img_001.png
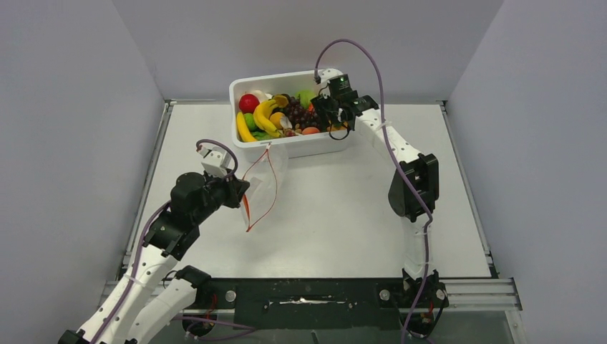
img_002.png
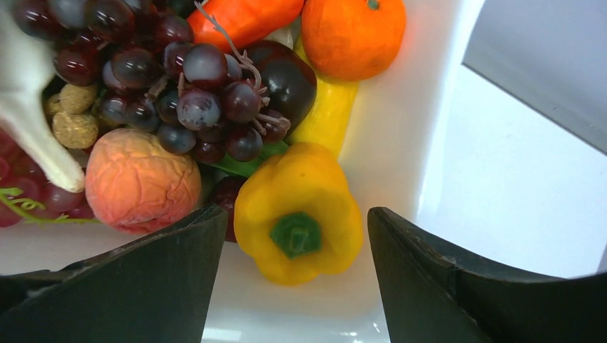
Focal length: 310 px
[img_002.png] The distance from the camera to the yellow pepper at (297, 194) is sixteen centimetres.
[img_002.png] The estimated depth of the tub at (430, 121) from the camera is seventeen centimetres.
